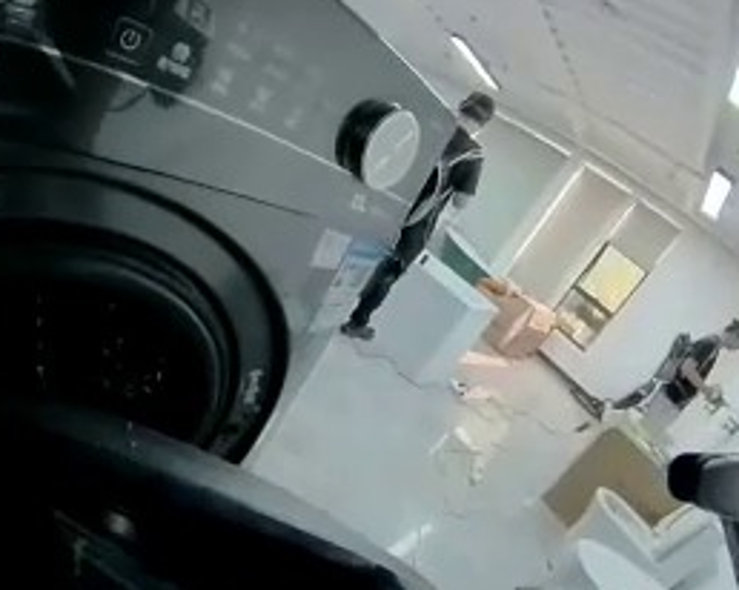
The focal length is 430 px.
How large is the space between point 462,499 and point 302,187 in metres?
1.98

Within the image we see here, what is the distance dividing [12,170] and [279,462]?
4.974 ft

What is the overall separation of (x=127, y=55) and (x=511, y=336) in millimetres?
4712

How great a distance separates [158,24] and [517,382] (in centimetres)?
443.7

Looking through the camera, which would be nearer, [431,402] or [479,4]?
[431,402]

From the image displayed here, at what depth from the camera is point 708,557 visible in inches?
55.85

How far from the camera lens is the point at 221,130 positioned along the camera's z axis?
0.800 feet

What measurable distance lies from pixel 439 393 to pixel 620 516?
143.5cm

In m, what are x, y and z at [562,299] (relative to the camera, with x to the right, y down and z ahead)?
(2.505, -0.002, 5.393)

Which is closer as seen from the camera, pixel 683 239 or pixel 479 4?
pixel 479 4

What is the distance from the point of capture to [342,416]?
202.7 centimetres

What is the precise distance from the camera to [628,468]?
206.9cm

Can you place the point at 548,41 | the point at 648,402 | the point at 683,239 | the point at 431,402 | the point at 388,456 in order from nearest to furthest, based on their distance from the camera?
1. the point at 388,456
2. the point at 431,402
3. the point at 648,402
4. the point at 548,41
5. the point at 683,239

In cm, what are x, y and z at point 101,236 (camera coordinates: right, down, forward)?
(-15.3, -3.8, 23.1)

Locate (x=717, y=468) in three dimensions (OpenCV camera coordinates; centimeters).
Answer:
(14.7, 6.6, 14.1)

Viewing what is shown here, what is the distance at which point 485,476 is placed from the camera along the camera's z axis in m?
2.21

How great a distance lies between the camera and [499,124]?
5962 mm

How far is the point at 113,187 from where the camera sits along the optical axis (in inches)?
8.54

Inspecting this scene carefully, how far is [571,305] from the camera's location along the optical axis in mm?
5332

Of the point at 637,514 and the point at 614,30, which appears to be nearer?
the point at 637,514

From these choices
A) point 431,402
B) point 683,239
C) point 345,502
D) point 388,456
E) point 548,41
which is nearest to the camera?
point 345,502

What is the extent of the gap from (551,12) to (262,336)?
13.854ft

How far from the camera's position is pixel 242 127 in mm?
252
